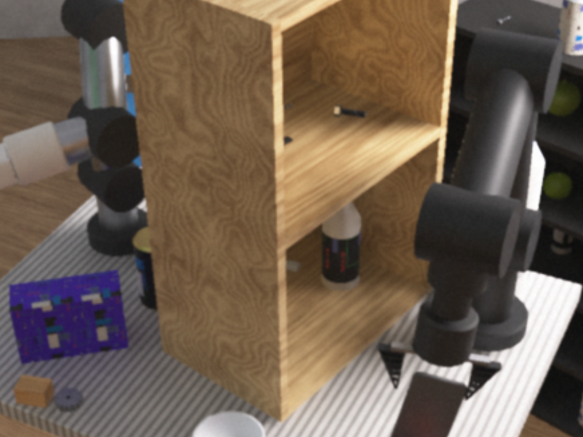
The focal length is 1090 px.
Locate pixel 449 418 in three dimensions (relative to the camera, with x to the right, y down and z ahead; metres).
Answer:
(0.198, 0.251, 1.354)

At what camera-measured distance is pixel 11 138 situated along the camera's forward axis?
5.100ft

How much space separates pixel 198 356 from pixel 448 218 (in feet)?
1.662

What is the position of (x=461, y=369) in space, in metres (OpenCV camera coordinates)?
(0.247, 0.219, 1.570)

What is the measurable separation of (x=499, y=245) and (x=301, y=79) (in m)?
0.556

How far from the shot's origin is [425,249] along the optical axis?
1215 mm

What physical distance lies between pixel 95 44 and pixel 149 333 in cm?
43.7

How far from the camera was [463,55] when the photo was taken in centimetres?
252.8

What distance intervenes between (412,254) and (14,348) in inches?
24.58

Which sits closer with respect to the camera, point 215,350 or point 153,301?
point 215,350

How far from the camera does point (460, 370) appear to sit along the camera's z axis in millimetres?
1568

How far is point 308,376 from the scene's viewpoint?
1541 mm

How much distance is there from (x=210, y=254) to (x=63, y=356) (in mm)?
336

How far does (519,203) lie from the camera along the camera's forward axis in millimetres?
1214

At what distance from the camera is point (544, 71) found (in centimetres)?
129.7

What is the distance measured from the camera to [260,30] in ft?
3.796

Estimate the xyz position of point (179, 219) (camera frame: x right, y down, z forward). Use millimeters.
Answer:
(-146, 2, 1419)

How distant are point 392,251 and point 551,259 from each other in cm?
102.5

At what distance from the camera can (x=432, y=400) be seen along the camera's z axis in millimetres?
1343
